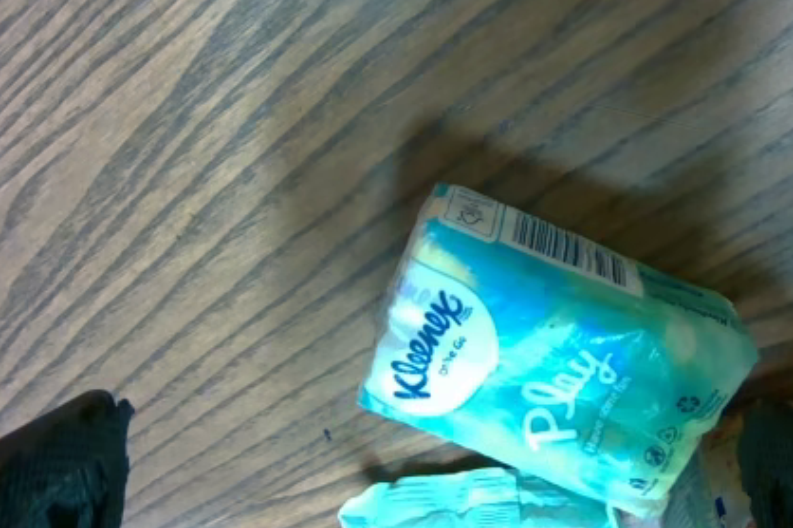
Measured left/right from the fingertips, the mint-green crinkled plastic packet @ (560, 358) sits 0.8 in right.
The left-right offset of the green packet @ (494, 506) with respect to the end effector is 0.5 in right.
